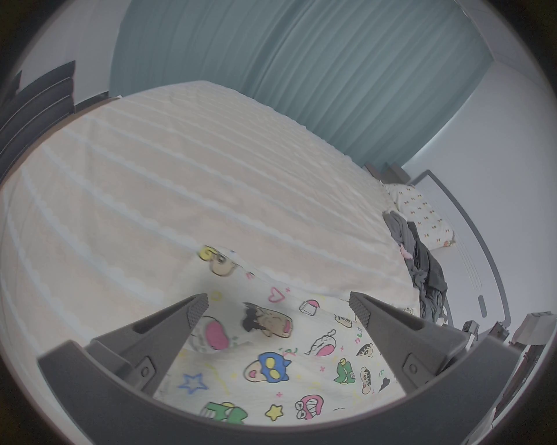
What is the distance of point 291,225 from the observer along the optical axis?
0.294m

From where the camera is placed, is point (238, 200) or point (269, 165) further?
point (269, 165)

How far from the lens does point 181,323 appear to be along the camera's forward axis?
0.202ft

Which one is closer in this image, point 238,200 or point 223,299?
point 223,299

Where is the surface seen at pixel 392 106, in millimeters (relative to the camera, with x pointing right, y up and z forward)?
(1016, 1030, 910)

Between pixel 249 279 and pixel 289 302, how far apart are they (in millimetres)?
61

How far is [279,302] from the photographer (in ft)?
0.562

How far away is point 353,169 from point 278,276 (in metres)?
0.944

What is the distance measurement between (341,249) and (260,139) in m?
0.422

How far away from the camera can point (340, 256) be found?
0.314m

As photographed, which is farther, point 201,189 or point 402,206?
point 402,206

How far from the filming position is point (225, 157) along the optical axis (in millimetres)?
321

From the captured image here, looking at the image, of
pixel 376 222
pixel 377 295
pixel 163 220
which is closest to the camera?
pixel 163 220

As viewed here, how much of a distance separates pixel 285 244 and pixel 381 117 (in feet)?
5.081

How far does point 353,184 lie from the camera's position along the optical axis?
0.678 m

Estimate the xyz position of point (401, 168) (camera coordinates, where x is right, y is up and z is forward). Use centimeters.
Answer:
(137.8, 60.5, 132.9)

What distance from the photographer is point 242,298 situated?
156mm

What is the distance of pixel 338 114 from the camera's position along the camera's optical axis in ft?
3.478

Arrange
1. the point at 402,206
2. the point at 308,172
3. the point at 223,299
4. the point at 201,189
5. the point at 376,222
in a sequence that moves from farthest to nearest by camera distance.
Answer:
the point at 402,206, the point at 376,222, the point at 308,172, the point at 201,189, the point at 223,299

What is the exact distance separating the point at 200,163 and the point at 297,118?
1195 mm

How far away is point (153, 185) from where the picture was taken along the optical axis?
0.640 ft

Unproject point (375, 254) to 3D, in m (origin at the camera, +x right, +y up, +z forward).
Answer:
(0.293, -0.095, 0.398)

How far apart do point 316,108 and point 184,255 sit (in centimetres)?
139.3
